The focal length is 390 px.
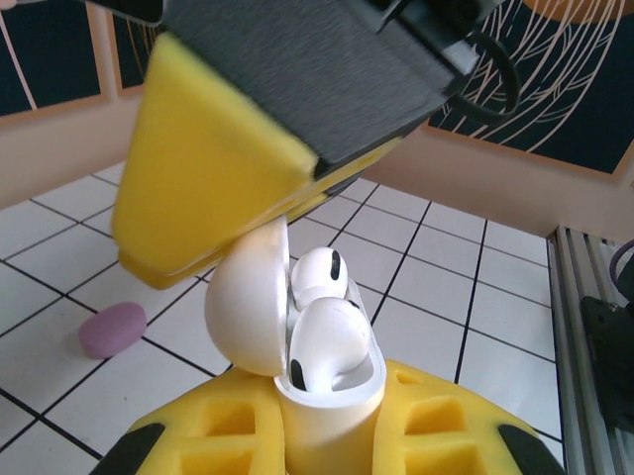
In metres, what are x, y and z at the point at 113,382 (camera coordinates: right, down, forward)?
(-0.176, 0.125, 0.340)

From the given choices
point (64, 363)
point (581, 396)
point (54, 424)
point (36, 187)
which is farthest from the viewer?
point (36, 187)

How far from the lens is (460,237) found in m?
0.619

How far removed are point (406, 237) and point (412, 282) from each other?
10.8cm

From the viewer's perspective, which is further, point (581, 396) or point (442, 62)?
point (581, 396)

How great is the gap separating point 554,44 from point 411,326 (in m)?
0.485

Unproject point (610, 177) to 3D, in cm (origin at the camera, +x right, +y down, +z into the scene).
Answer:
(48.2, -10.1, 63.2)

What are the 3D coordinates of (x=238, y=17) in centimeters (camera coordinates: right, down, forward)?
(-1.3, -3.7, 6.4)

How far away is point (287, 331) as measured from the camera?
0.077 m

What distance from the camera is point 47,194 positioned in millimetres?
557

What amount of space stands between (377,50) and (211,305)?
5.6cm

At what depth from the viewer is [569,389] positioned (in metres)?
0.398

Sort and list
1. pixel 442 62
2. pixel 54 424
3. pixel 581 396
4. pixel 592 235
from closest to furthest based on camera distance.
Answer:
pixel 442 62 < pixel 54 424 < pixel 581 396 < pixel 592 235

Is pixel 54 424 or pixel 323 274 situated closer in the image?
pixel 323 274

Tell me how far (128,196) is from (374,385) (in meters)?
0.056

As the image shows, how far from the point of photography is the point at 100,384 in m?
0.336

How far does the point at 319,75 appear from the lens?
0.068 meters

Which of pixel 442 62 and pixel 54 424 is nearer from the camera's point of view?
pixel 442 62

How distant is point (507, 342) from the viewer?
0.443 meters

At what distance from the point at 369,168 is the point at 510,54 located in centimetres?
30.9

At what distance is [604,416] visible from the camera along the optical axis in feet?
1.241

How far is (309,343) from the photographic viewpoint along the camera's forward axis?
0.071 m

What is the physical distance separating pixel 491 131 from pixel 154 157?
713mm
